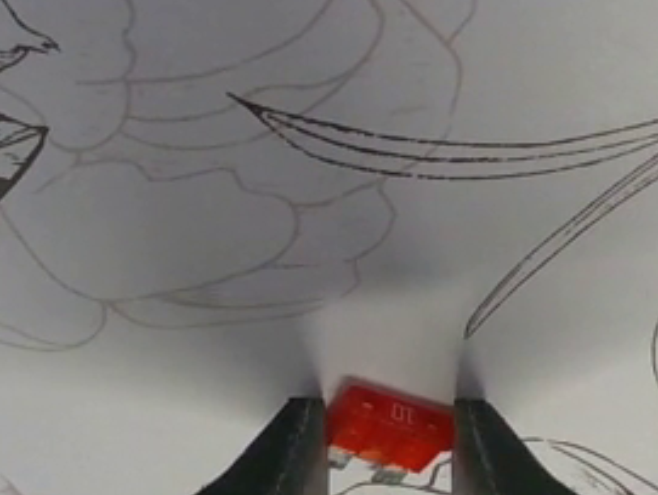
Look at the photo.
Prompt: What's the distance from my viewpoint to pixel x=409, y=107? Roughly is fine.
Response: Roughly 115 mm.

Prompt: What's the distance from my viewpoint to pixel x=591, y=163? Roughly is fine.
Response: I'd say 118 mm.

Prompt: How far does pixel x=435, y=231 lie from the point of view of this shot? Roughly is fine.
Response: Estimated at 127 mm.

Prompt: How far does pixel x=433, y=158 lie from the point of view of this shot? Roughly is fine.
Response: Around 120 mm.

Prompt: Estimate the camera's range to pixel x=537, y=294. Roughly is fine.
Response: 132 mm, roughly.

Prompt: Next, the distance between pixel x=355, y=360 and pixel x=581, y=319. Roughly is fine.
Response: approx 34 mm

